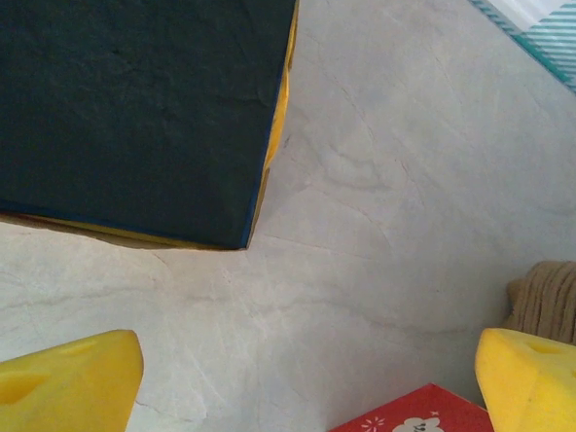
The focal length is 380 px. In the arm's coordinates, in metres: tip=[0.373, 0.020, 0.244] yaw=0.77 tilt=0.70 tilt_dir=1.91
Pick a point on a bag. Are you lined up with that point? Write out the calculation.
Bag: at (418, 421)
Where the gripper would land, going straight down: (213, 297)
Offset right in the image ~ 0.151 m
Offset up in the image ~ -0.095 m
Image right, in the arm's axes = (cos(yaw), sin(yaw)) = (cos(0.77), sin(0.77)) = (0.718, 0.696)
Image up, in the arm's axes = (-sin(yaw), cos(yaw)) = (-0.696, 0.718)
Move = offset right * image right + offset up * image up = 0.151 * (0.718, 0.696) + (-0.095) * (-0.696, 0.718) = (0.175, 0.037) m
Target = tip + move = (0.373, 0.020) + (0.175, 0.037) = (0.548, 0.057) m
Length of the move = sqrt(0.175**2 + 0.037**2) = 0.179 m
Lined up (within 0.02 m)? 0.179 >= 0.02, so no
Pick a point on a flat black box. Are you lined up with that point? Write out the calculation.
Flat black box: at (136, 98)
Where the gripper would land, going straight down: (213, 297)
Offset right in the image ~ -0.061 m
Offset up in the image ~ 0.138 m
Image right, in the arm's axes = (cos(yaw), sin(yaw)) = (cos(0.77), sin(0.77)) = (0.718, 0.696)
Image up, in the arm's axes = (-sin(yaw), cos(yaw)) = (-0.696, 0.718)
Move = offset right * image right + offset up * image up = -0.061 * (0.718, 0.696) + 0.138 * (-0.696, 0.718) = (-0.140, 0.057) m
Target = tip + move = (0.373, 0.020) + (-0.140, 0.057) = (0.233, 0.077) m
Length of the move = sqrt((-0.140)**2 + 0.057**2) = 0.151 m
Lined up (within 0.02 m)? 0.151 >= 0.02, so no
